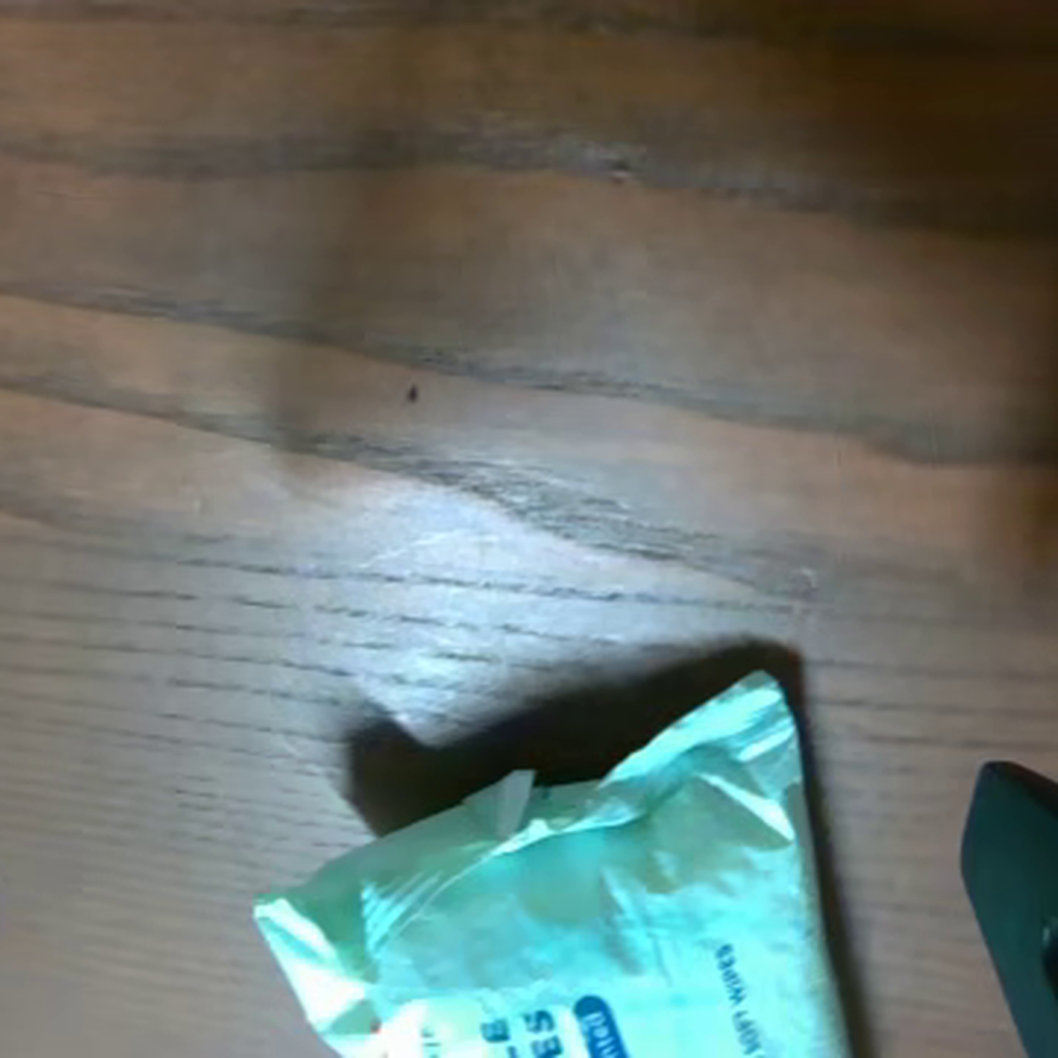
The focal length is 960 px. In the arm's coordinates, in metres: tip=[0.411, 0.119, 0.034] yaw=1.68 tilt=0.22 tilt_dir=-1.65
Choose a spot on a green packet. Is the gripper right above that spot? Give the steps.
Green packet: pixel (580, 921)
Going straight down, the gripper lands at: (517, 656)
Gap right in the image ≈ 0.012 m
Gap up in the image ≈ -0.024 m
Image right, in the arm's axes = (cos(yaw), sin(yaw)) = (cos(1.68), sin(1.68)) = (-0.109, 0.994)
Image up, in the arm's axes = (-sin(yaw), cos(yaw)) = (-0.994, -0.109)
Move = gap right × image right + gap up × image up = 0.012 × (-0.109, 0.994) + (-0.024) × (-0.994, -0.109) = (0.023, 0.015) m
Goal = tip + move = (0.411, 0.119) + (0.023, 0.015) = (0.434, 0.134) m
Distance to move = √(0.023² + 0.015²) = 0.027 m
Lined up (within 0.02 m)? 0.027 ≥ 0.02, so no
